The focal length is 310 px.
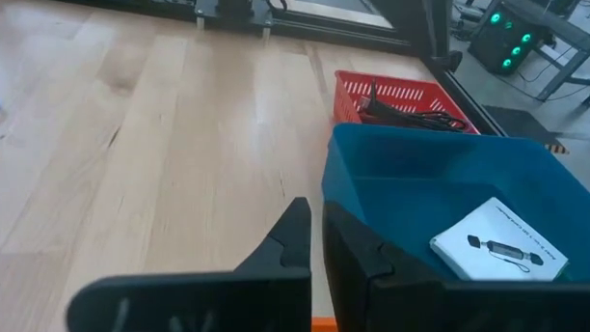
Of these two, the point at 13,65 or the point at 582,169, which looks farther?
the point at 582,169

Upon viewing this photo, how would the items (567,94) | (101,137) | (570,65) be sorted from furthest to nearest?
(567,94) → (570,65) → (101,137)

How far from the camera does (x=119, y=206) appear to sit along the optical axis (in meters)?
0.26

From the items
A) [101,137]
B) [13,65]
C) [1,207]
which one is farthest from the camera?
[13,65]

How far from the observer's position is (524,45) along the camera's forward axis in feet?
9.48

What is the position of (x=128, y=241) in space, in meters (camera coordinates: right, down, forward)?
(-0.127, 0.058, 0.237)

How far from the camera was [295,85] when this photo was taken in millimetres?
445

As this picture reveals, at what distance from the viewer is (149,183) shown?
278 mm

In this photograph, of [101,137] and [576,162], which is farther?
[576,162]

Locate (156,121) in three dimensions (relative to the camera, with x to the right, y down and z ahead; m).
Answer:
(-0.149, -0.048, 0.334)

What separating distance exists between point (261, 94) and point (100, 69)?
197 mm

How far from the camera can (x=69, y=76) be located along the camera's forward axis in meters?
0.35

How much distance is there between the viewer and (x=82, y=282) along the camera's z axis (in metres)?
0.21

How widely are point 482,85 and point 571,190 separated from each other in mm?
3009

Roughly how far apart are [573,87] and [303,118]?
369.0cm

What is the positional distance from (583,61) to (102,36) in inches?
137.97

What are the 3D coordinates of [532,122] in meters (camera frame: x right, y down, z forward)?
(1.920, -0.354, 2.508)

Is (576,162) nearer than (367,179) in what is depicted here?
No

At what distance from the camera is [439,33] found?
0.24 meters

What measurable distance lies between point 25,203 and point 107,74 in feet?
0.63

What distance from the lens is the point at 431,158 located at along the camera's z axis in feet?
1.13

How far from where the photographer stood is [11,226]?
226 millimetres

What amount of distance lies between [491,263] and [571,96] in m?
3.82
